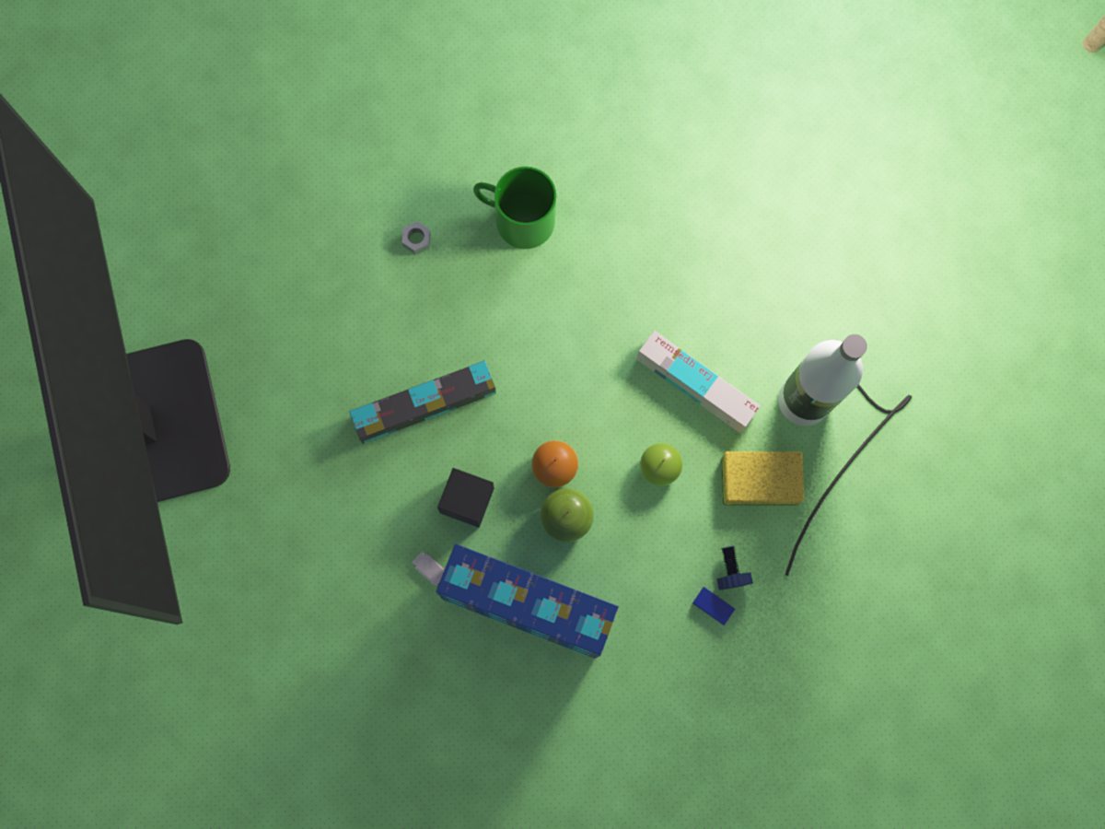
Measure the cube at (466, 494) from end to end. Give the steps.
True size ≈ 6.3 cm
Endpoints: (457, 519), (474, 476)
Size in the image = sqrt((474 - 457)^2 + (519 - 476)^2) = 46 px
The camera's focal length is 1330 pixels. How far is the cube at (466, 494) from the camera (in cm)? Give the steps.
Distance from the camera = focal length * true size / size in the image = 1330 * 6.3 / 46 = 182.2 cm
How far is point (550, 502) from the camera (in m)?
1.807
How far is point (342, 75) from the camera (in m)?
1.993
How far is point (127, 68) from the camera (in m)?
1.989
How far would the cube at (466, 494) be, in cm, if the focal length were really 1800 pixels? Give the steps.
Distance from the camera = focal length * true size / size in the image = 1800 * 6.3 / 46 = 246.5 cm
